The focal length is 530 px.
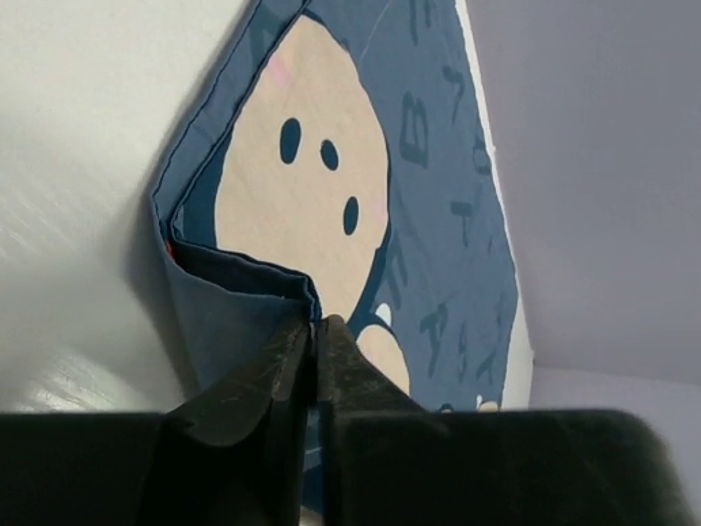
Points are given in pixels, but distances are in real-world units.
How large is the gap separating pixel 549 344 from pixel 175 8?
3.086ft

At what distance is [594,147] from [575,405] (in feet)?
1.843

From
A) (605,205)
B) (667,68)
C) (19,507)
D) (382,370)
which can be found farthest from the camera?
(605,205)

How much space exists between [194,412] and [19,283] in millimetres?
67

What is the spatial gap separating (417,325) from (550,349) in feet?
2.355

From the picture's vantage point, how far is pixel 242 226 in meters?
0.191

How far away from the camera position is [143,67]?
0.491 ft

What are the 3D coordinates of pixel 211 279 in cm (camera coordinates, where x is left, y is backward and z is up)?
(4.0, -15.2, -0.5)

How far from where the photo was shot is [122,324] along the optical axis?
0.146 meters

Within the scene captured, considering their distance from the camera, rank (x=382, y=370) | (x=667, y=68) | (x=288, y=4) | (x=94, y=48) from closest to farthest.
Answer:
1. (x=382, y=370)
2. (x=94, y=48)
3. (x=288, y=4)
4. (x=667, y=68)

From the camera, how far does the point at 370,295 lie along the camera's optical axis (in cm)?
29.1

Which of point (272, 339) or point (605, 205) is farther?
point (605, 205)

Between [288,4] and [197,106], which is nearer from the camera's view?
[197,106]

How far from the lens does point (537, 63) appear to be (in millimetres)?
543

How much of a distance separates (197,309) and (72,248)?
0.038 meters

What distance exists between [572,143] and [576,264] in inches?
8.94

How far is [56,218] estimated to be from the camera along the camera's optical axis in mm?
127

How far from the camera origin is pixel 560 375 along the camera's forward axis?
1.023m

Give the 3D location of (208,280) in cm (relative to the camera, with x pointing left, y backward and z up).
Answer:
(4.0, -15.0, -0.5)

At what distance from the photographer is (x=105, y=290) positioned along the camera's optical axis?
140mm

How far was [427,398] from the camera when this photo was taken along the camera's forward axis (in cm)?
8.7

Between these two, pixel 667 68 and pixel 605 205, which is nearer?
pixel 667 68

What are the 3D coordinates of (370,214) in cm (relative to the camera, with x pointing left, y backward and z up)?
(-1.0, -28.6, 2.6)
